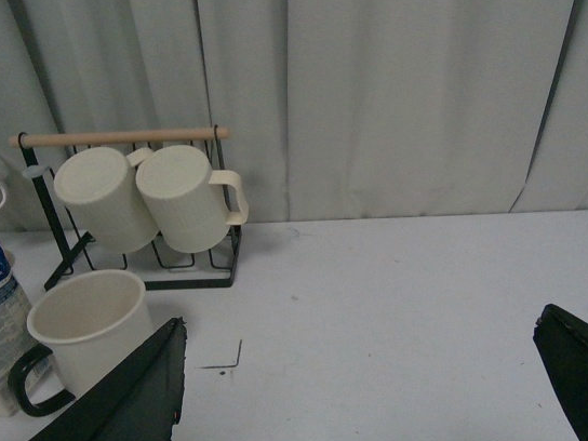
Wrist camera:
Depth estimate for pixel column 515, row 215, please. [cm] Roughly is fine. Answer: Around 63 cm.
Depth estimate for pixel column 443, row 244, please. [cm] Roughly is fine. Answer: Around 58 cm.
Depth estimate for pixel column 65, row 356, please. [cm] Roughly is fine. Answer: Around 33 cm.
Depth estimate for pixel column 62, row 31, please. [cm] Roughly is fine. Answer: Around 48 cm.
